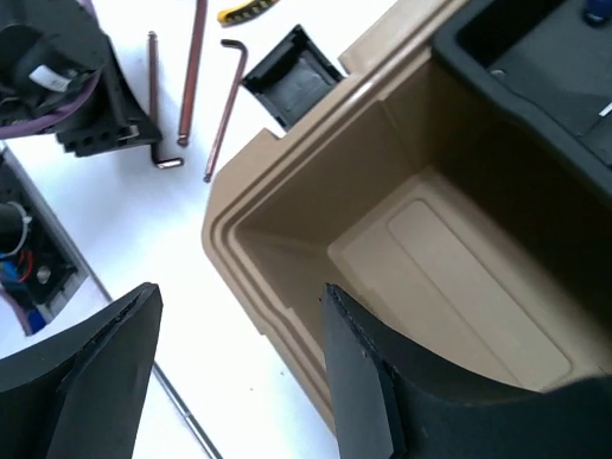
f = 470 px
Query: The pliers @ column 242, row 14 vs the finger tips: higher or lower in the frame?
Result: Higher.
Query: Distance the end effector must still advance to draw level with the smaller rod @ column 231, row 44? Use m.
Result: 0.369 metres.
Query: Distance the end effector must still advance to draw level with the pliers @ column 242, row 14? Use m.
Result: 0.383 metres.
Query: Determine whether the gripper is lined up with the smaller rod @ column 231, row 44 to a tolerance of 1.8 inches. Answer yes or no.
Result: No.
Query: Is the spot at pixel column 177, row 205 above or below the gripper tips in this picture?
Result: Above.
